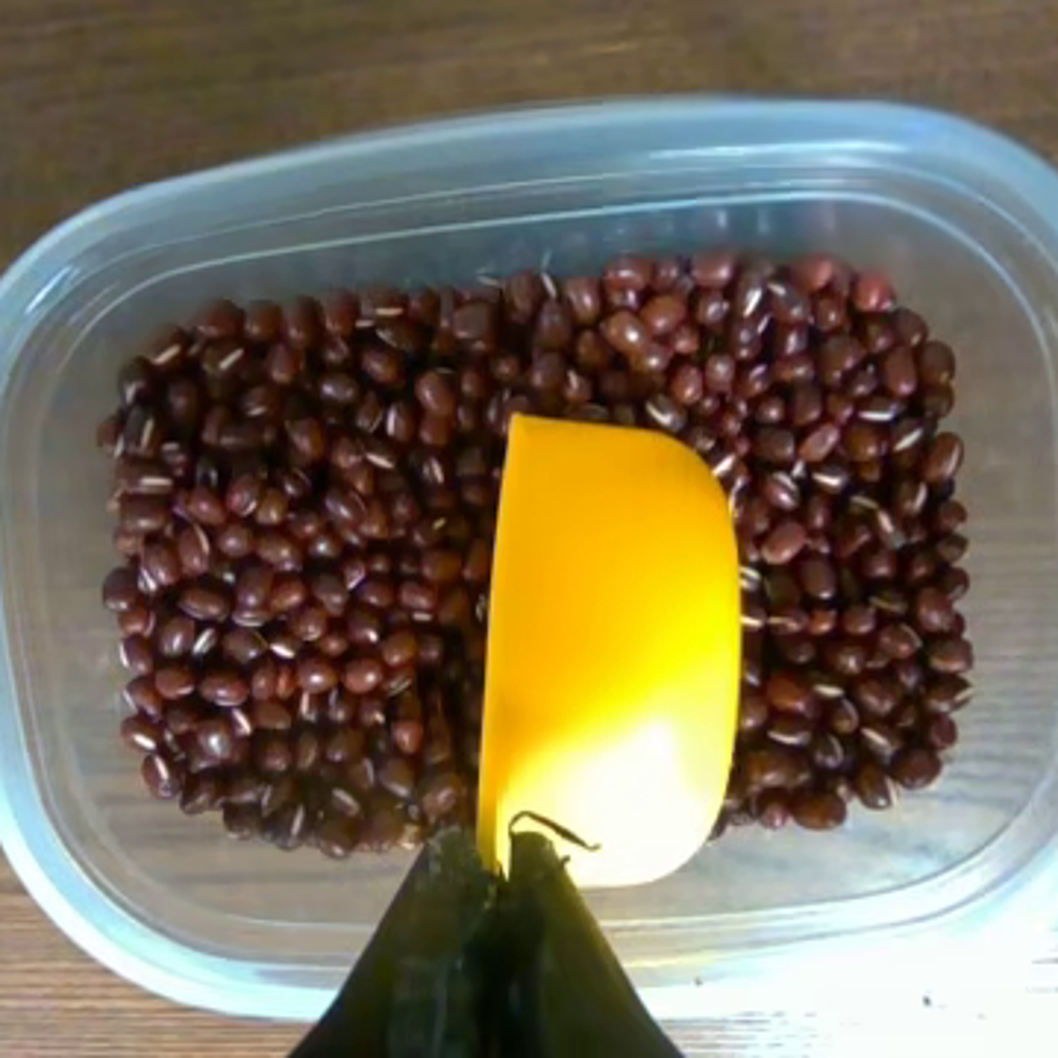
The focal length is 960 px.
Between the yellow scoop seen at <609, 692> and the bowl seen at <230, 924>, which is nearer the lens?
yellow scoop
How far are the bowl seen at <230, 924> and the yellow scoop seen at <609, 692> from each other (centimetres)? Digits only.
14.5
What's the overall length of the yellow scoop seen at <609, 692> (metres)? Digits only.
0.059
